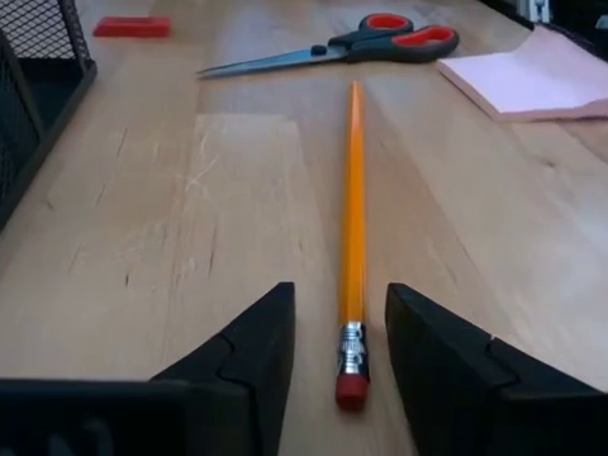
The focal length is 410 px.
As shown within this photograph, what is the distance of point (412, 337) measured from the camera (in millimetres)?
81

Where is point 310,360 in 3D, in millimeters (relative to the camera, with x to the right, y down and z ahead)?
(2, 35, 109)

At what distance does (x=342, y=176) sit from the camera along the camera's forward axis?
0.572 ft

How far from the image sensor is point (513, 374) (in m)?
0.061

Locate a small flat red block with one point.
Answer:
[132,25]

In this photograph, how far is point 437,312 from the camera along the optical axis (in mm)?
84

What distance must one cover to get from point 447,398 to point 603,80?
233 mm

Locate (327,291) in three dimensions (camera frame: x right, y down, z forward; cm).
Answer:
(0.7, 2.0, 12.8)

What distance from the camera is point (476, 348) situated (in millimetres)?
69

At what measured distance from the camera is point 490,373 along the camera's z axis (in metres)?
0.061

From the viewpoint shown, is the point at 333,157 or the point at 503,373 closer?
the point at 503,373

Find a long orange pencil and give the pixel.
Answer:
[352, 228]

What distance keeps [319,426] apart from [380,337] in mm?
31

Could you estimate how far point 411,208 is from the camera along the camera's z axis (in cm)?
15.9

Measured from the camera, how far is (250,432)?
0.063 metres

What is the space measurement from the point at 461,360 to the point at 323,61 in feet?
0.800

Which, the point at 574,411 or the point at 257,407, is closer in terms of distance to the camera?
the point at 574,411

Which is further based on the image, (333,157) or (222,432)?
(333,157)

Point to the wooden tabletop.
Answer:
[176,241]
